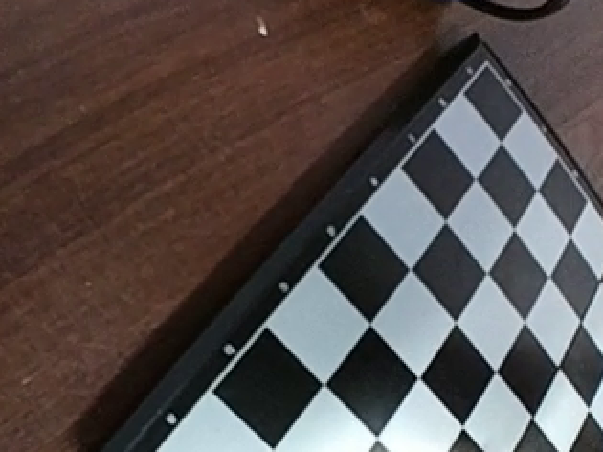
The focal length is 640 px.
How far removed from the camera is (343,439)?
0.232m

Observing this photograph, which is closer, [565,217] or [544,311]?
[544,311]

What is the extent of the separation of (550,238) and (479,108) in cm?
7.4

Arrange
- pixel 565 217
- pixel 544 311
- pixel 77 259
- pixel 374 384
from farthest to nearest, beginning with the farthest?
pixel 565 217 → pixel 544 311 → pixel 374 384 → pixel 77 259

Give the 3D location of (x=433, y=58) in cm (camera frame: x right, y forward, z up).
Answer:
(6.9, 32.9, 8.9)

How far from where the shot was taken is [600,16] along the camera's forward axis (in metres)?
0.433

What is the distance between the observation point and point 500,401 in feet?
0.893

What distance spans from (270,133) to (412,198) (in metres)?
0.066

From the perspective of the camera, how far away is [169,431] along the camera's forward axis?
20.2 centimetres

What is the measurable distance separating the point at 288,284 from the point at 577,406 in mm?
170

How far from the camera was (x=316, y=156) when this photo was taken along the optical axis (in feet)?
0.911

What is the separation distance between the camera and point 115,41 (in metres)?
0.247

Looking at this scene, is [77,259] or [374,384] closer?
[77,259]

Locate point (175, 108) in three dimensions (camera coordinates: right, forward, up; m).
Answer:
(-0.050, 0.252, 0.048)

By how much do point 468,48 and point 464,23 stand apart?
0.117ft

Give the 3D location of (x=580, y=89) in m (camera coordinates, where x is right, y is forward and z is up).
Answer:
(0.181, 0.392, 0.094)

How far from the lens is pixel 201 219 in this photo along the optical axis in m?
0.245

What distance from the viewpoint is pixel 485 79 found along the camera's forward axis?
0.320 meters

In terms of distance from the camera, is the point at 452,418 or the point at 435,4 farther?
the point at 435,4

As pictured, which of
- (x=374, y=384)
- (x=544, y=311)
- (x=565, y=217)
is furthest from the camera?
(x=565, y=217)

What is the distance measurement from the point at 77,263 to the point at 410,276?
5.21 inches

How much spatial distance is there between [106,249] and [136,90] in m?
0.066

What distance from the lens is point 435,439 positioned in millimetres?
251
